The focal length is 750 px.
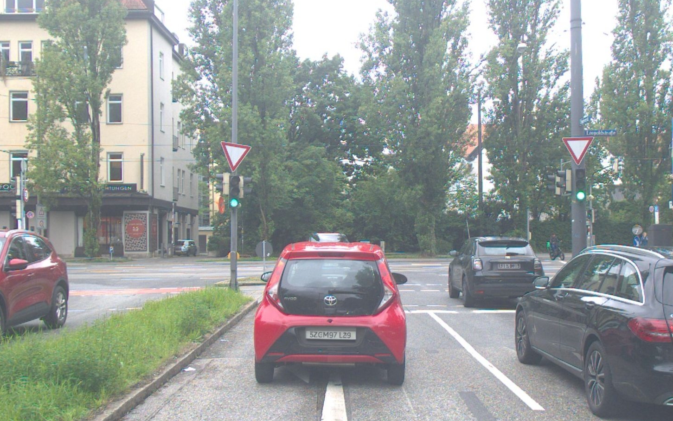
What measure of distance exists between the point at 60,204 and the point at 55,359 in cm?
5429

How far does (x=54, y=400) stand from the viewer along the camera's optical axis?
5.84m

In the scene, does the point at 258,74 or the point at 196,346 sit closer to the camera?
the point at 196,346

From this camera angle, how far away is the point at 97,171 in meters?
51.3

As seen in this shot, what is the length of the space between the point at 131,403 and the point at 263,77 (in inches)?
1765

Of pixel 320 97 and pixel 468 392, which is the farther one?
pixel 320 97

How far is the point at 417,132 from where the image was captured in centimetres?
4767

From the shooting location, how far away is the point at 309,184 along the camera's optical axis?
5811 cm

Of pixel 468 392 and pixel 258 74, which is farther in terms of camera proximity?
pixel 258 74

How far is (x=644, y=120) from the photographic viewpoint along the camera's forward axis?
182 feet

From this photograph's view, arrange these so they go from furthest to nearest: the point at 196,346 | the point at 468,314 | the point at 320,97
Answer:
the point at 320,97, the point at 468,314, the point at 196,346

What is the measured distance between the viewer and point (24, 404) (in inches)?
217

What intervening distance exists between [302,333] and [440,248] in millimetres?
50855

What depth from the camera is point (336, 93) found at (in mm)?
68814

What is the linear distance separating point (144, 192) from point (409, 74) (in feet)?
73.7

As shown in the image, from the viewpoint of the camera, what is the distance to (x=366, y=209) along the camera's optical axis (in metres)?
58.8

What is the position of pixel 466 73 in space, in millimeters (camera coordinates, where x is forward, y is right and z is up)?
(49380, 8597, 8600)

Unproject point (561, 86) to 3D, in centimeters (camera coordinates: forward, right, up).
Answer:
(5758, 1741, 911)

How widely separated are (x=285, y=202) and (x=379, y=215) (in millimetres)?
7412

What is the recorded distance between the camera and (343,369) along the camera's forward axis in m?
7.71

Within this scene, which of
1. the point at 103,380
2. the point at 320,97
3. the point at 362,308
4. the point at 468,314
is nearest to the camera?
the point at 103,380

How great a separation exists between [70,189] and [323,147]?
23.0 metres

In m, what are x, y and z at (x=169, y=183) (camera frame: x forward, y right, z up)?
(64.44, -14.28, 2.18)
